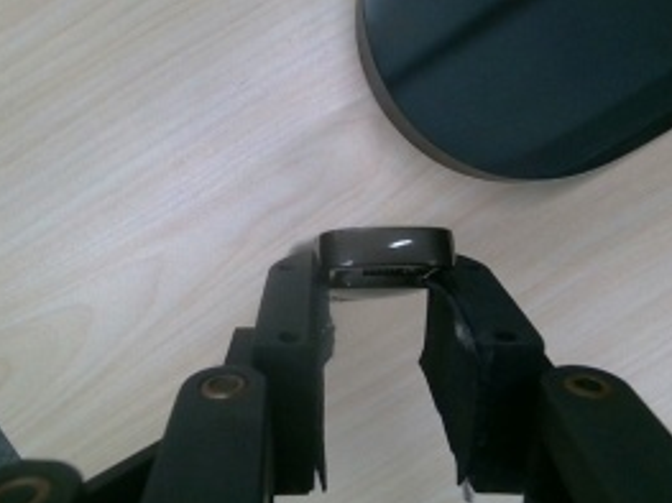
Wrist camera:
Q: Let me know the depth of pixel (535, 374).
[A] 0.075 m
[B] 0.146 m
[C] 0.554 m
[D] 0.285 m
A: [A]
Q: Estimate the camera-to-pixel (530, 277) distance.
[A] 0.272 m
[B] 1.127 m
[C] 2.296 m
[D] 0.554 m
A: [A]
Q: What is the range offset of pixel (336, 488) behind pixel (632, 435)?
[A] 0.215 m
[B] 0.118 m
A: [A]
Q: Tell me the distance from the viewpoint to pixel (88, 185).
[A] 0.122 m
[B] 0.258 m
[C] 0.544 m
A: [B]
